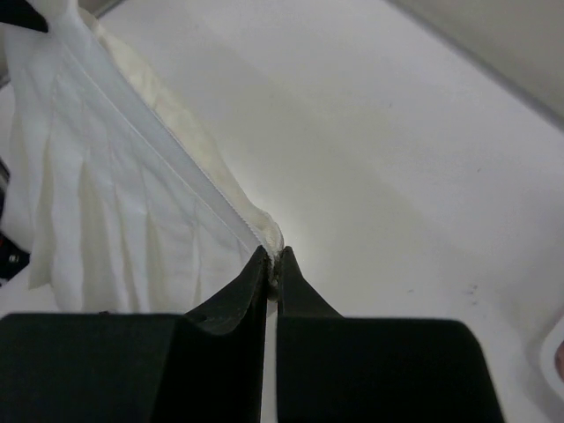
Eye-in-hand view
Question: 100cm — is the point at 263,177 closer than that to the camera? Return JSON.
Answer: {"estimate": true}

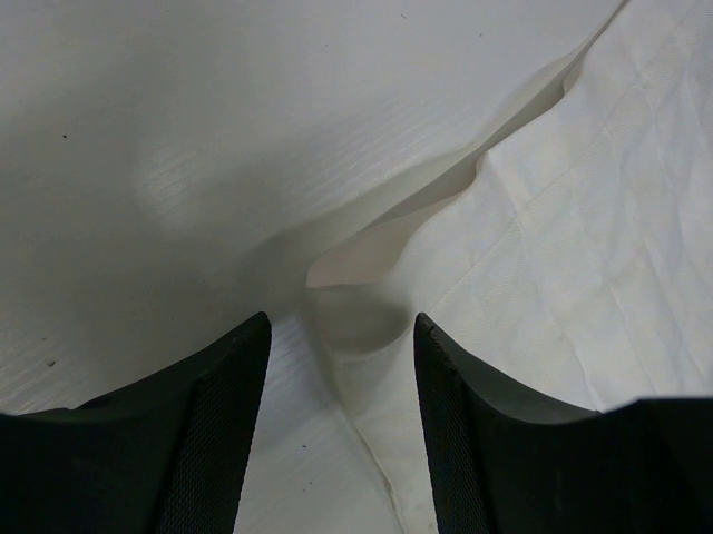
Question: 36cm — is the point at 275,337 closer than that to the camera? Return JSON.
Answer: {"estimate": true}

